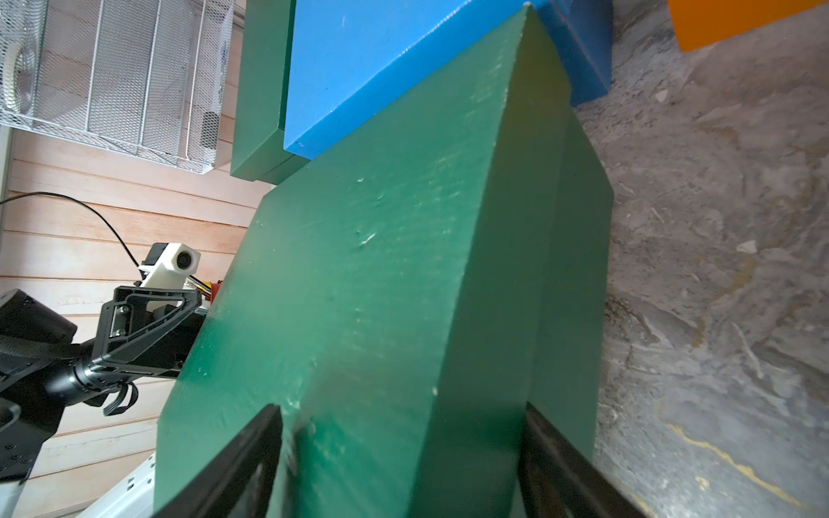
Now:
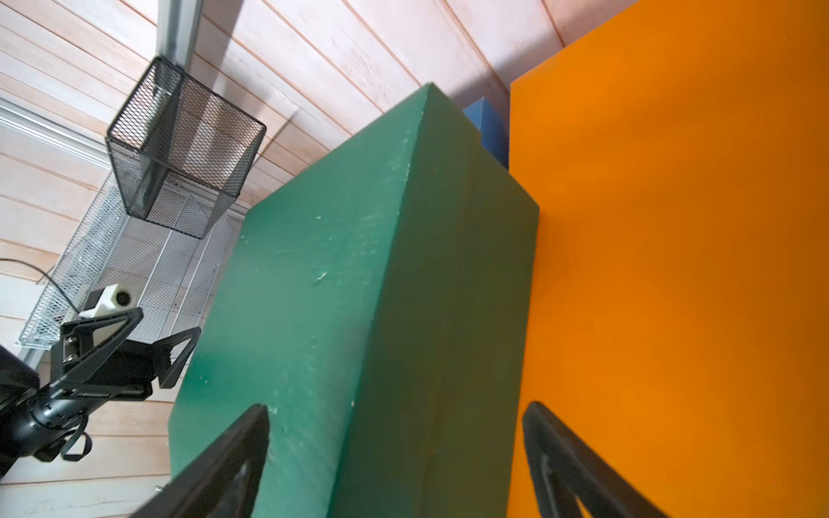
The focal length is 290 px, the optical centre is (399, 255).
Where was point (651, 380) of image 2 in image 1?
out of view
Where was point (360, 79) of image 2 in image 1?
out of view
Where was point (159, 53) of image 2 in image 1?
out of view
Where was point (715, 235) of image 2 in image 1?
out of view
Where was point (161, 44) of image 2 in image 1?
out of view
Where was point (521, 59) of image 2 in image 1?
out of view
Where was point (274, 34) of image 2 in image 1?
out of view
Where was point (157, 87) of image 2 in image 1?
out of view
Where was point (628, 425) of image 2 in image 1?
out of view
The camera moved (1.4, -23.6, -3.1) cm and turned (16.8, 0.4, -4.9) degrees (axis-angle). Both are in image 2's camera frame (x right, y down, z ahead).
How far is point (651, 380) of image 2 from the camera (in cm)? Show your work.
Match in image 1: out of view, so can't triangulate
Depth ≈ 13.4 cm
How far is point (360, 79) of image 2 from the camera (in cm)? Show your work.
Match in image 1: out of view, so can't triangulate
Depth ≈ 37.5 cm
